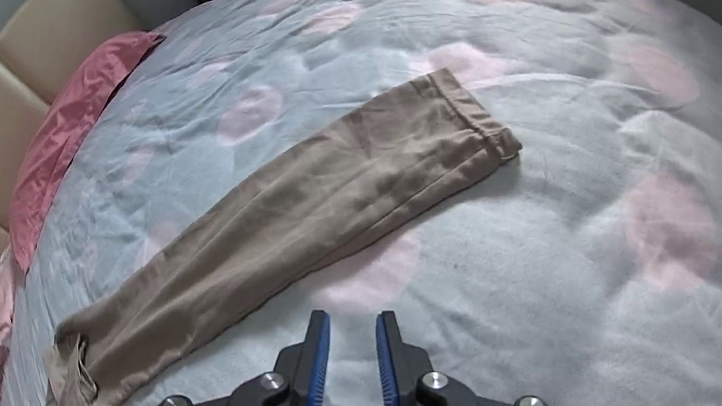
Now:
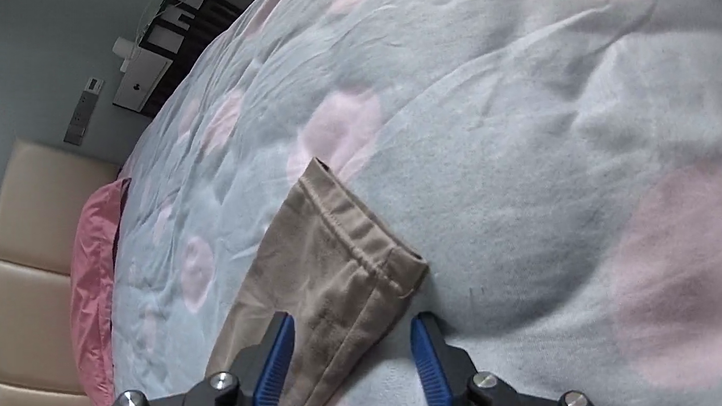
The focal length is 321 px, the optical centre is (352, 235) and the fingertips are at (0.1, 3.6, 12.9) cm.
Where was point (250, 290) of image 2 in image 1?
[337, 130]
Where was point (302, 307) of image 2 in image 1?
[403, 149]
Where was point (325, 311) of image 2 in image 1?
[435, 151]
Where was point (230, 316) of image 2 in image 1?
[297, 146]
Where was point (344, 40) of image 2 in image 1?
[482, 18]
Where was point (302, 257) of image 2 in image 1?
[410, 121]
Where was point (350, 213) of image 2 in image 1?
[469, 105]
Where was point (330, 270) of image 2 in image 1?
[439, 132]
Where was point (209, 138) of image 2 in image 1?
[313, 23]
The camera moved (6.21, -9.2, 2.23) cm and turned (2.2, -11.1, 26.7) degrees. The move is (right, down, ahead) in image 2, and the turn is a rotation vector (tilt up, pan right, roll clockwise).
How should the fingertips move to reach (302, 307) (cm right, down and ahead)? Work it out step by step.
Match in image 1: (403, 149)
Lens distortion: small
With the camera's turn undone = (403, 149) rotated by (-2.2, 11.1, -26.7) degrees = (423, 130)
Parallax in y = 130 - 307 = -177 px
Pixels from centre = 130 - 235 = -105 px
Depth = (focal length * move down - pixels from centre * move ahead) / parallax = (321 * (-9.2) - (-105) * 2.23) / (-177) = (-2953.2 - (-234.15)) / (-177) = -2719.05 / (-177) = 15.4 cm
Right of the camera = (x - centre x) * depth / focal length = (302 - 352) * 15.4 / 321 = -2.4 cm
Down from the camera = (y - centre y) * depth / focal length = (307 - 235) * 15.4 / 321 = 3.5 cm
From the fingertips = (right, down, depth) - fingertips = (-2.4, 3.5, 15.4) - (0.1, 3.6, 12.9) = (-2.5, -0.1, 2.5) cm
Is that point where the fingertips would close? no
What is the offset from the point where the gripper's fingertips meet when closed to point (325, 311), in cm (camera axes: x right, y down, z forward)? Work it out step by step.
Match in image 1: (435, 151)
Lens distortion: small
With the camera's turn undone = (435, 151) rotated by (-2.2, 11.1, -26.7) degrees = (454, 115)
Parallax in y = 115 - 311 = -196 px
Pixels from centre = 115 - 235 = -120 px
Depth = (focal length * move down - pixels from centre * move ahead) / parallax = (321 * (-9.2) - (-120) * 2.23) / (-196) = (-2953.2 - (-267.6)) / (-196) = -2685.6 / (-196) = 13.7 cm
Right of the camera = (x - centre x) * depth / focal length = (325 - 352) * 13.7 / 321 = -1.2 cm
Down from the camera = (y - centre y) * depth / focal length = (311 - 235) * 13.7 / 321 = 3.2 cm
From the fingertips = (right, down, depth) - fingertips = (-1.2, 3.2, 13.7) - (0.1, 3.6, 12.9) = (-1.3, -0.4, 0.8) cm
Is that point where the fingertips would close? maybe
